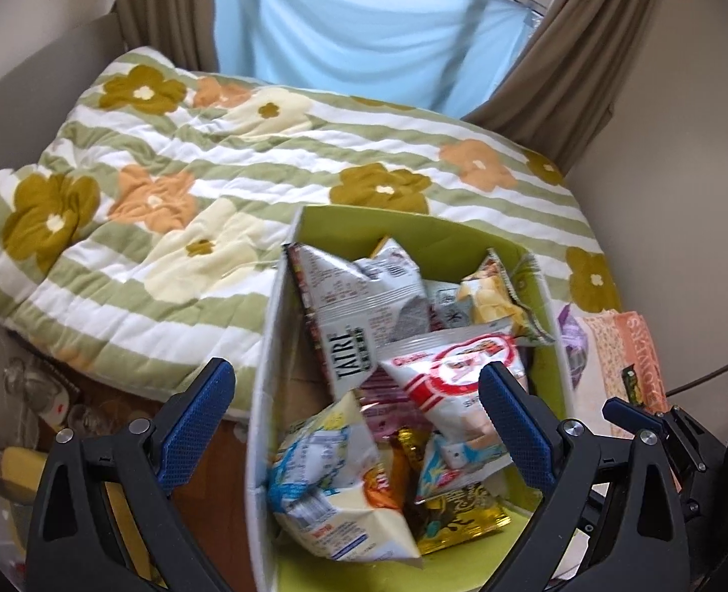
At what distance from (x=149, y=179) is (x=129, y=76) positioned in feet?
1.544

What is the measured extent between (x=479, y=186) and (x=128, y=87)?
3.744 ft

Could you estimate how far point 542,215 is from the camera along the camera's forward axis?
86.0 cm

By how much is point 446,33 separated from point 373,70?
1.229 ft

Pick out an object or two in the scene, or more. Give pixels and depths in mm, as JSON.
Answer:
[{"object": "quilt", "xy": [158, 171], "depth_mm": 593}, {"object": "cheese bag", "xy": [328, 476], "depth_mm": 162}, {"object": "floor", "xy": [218, 504], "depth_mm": 679}]

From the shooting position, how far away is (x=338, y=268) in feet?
0.725

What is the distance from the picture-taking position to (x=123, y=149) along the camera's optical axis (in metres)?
0.520

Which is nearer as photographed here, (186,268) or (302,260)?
(302,260)

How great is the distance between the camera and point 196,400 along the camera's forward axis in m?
0.082

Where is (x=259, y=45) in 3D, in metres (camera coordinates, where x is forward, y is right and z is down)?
(0.961, -0.459, -1.093)

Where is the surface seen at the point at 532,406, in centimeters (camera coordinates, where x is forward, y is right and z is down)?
(8.2, 5.3, 3.5)

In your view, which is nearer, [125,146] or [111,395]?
[125,146]

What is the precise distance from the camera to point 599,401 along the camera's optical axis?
36.1 centimetres

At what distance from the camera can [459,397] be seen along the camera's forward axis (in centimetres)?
18.2

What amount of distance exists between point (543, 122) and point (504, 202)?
71.8cm

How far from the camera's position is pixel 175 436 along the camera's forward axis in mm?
66

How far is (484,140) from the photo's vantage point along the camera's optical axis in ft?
3.234

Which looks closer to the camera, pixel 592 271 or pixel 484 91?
pixel 592 271
